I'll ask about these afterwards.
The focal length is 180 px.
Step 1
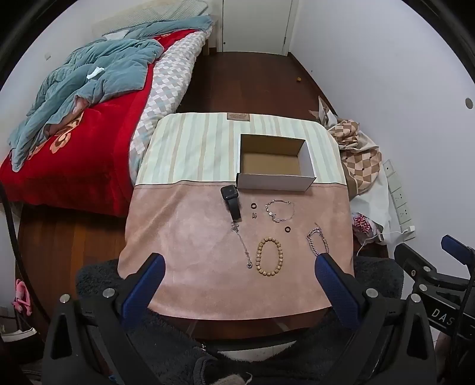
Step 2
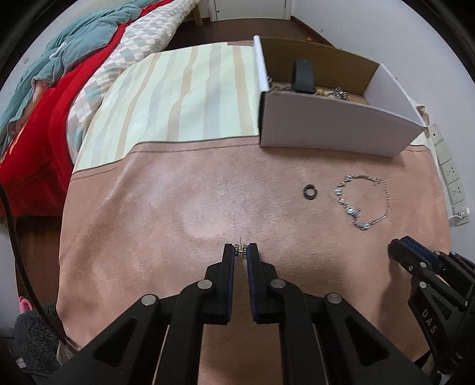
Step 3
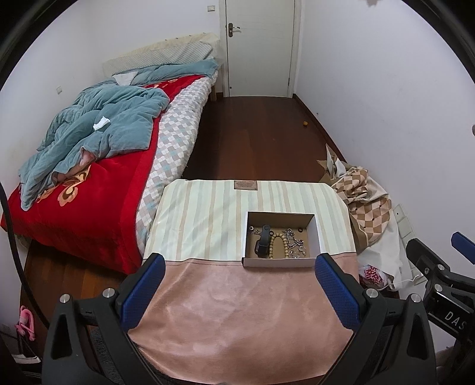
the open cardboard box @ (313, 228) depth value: 435 millimeters
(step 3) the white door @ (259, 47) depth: 1602 millimeters
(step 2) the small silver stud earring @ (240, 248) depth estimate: 146 millimeters
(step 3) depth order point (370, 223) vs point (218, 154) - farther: point (218, 154)
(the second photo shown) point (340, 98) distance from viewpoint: 196 millimeters
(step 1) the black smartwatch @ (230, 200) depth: 387 millimeters
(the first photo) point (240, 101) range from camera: 1297 millimeters
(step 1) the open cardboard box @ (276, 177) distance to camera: 402 millimeters
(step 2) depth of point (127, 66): 272 millimeters
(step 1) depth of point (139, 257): 362 millimeters
